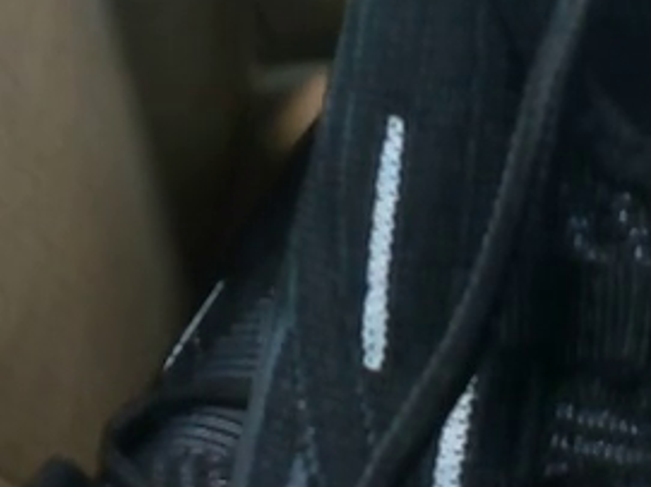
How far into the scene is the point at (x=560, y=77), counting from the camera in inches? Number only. 5.0
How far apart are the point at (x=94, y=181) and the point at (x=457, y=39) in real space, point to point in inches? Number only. 6.4
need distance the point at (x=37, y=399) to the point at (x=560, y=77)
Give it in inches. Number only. 6.6
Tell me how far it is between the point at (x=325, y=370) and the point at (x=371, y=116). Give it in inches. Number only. 0.9
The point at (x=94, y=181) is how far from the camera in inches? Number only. 11.3
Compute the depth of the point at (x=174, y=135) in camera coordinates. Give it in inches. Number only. 12.4
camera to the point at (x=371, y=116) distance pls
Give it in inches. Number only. 5.3
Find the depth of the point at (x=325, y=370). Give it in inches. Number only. 5.2
